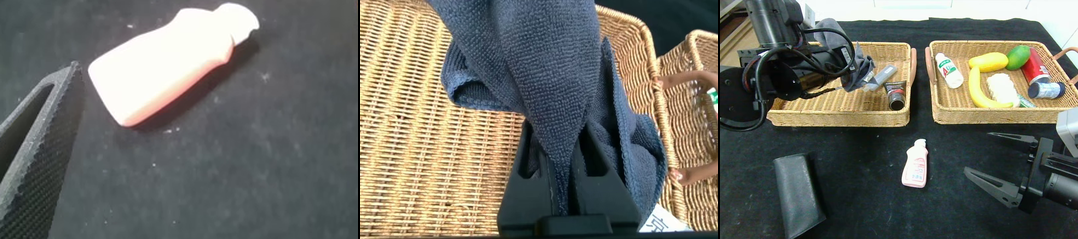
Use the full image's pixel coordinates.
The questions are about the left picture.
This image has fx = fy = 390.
Q: Test: the pink bottle at x=163, y=65 width greater than 70 millimetres? Return a boolean.
A: False
Q: Measure longest side of the pink bottle at x=163, y=65.
A: 117 millimetres.
Q: What depth would a depth sensor at the camera report for the pink bottle at x=163, y=65?
A: 255 millimetres.
